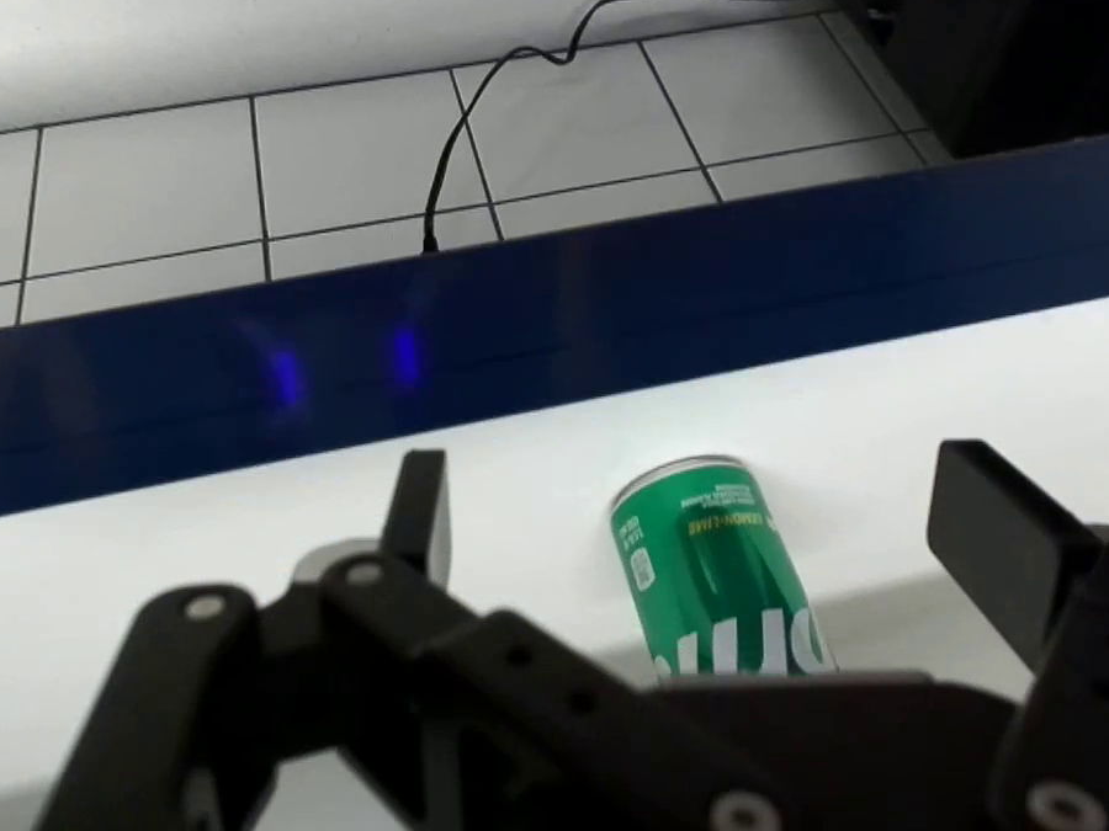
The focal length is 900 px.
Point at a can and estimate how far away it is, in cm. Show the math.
Pixel: (716, 562)
Edges: (637, 611), (786, 553)
Size in the image = sqrt((786 - 637)**2 + (611 - 553)**2) = 160 px
Actual size ~ 5.4 cm
Distance from the camera = focal length * actual size / size in the image = 900 * 5.4 / 160 = 30.4 cm
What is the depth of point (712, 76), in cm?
91.8
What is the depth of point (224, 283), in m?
0.762
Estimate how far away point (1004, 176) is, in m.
0.334
